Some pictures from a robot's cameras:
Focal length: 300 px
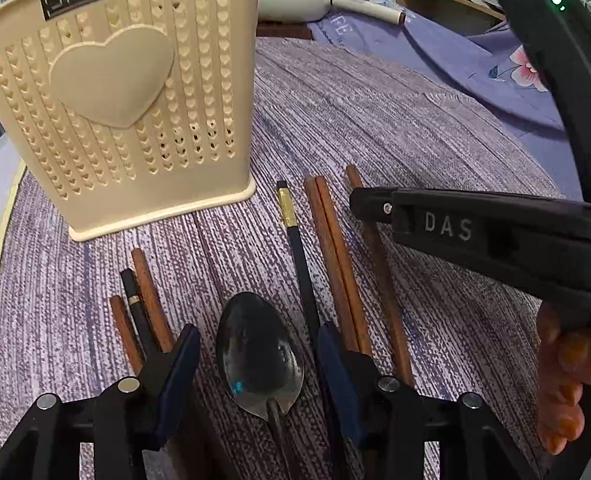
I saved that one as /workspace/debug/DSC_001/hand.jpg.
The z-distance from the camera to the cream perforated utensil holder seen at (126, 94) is 10 centimeters.
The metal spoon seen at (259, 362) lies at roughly 11 centimeters from the camera.
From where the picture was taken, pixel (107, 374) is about 11 centimeters away.
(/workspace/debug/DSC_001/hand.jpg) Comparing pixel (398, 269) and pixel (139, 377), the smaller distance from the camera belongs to pixel (139, 377).
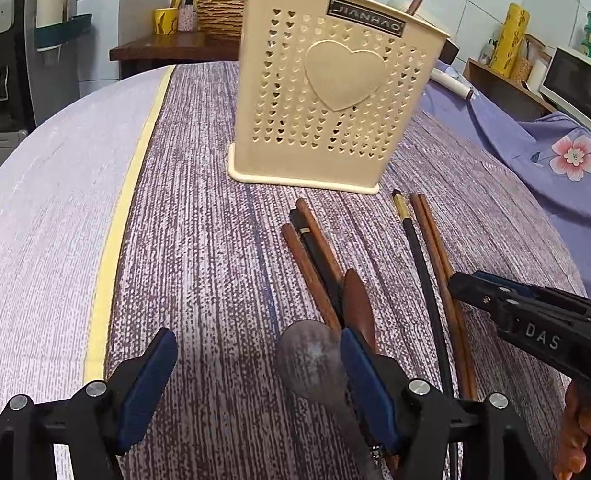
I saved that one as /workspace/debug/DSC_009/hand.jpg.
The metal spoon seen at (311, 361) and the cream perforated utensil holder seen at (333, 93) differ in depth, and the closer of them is the metal spoon.
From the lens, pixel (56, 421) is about 5 centimeters away.
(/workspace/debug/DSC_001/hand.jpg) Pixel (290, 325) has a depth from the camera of 14 centimeters.
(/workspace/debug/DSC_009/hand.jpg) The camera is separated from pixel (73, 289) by 13 centimeters.
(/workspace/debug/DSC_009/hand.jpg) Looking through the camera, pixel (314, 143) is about 21 centimeters away.
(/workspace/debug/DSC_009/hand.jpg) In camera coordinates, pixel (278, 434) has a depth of 11 centimeters.
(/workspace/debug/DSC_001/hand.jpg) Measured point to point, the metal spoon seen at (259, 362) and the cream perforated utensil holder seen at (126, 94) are 13 centimeters apart.
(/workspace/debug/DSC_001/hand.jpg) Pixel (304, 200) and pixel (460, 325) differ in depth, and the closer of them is pixel (460, 325).
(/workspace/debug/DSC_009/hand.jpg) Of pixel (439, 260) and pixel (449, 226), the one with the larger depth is pixel (449, 226).
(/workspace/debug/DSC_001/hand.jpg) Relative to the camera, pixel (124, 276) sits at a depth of 14 centimeters.
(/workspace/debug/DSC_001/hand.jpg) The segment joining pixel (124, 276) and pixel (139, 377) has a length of 8 centimeters.
